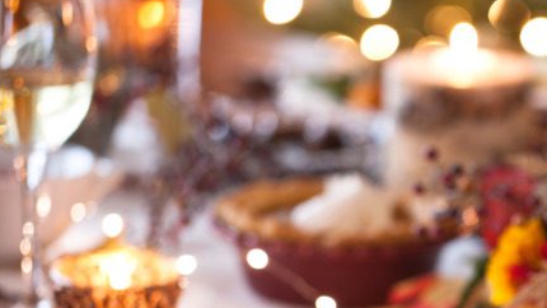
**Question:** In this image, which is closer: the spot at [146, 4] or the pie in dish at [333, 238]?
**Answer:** pie in dish at [333, 238]

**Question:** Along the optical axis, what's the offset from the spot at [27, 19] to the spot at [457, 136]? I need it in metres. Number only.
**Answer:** 0.43

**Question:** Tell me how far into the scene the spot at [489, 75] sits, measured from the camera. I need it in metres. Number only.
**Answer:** 1.85

